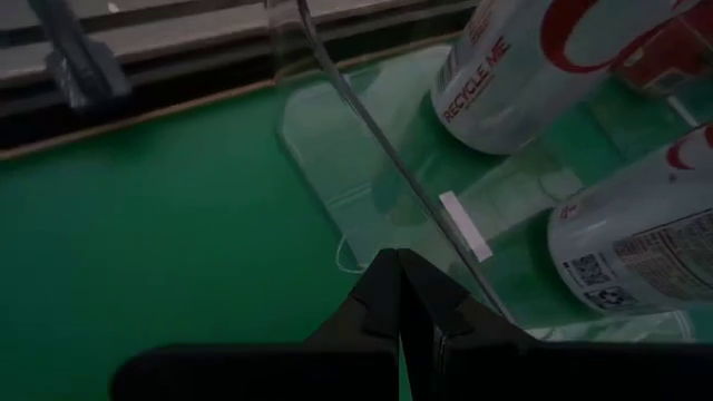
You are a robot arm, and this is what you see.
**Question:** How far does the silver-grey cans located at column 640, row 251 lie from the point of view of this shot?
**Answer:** 149 mm

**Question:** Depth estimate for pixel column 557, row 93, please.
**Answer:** 173 mm

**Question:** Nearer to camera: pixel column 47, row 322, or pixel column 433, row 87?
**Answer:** Pixel column 47, row 322

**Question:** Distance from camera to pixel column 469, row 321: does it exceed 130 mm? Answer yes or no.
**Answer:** No

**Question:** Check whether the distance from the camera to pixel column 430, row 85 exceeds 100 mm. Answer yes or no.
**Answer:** Yes

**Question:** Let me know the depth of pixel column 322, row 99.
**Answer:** 202 mm

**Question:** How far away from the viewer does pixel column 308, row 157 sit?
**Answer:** 185 mm

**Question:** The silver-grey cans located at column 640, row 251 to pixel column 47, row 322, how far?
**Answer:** 233 mm

